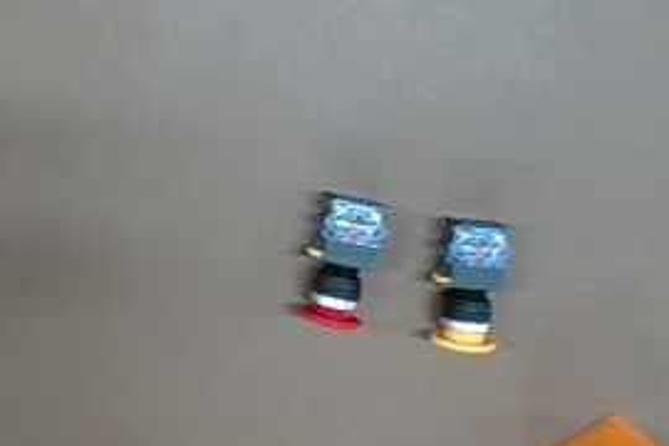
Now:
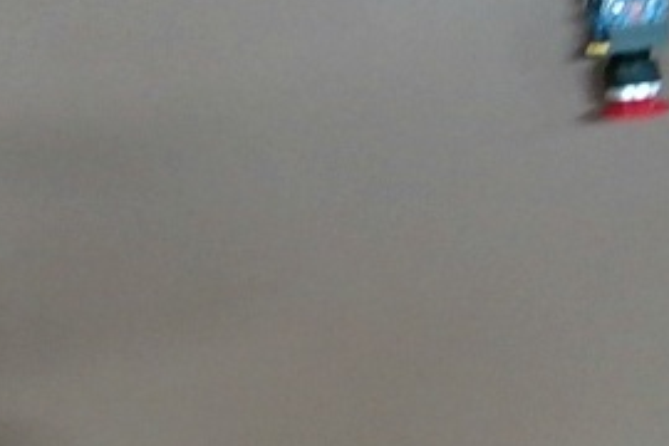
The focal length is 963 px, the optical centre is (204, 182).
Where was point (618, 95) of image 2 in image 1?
[318, 298]
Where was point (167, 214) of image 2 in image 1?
out of view
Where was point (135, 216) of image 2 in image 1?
out of view
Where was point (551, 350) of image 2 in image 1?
out of view
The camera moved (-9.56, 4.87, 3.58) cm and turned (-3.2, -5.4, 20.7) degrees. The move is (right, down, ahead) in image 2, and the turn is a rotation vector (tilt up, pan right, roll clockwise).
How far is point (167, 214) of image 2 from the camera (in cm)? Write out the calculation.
Same point in image 1: out of view, so can't triangulate
Depth ≈ 57.2 cm
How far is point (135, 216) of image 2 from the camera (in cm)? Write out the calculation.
Same point in image 1: out of view, so can't triangulate
Depth ≈ 57.2 cm
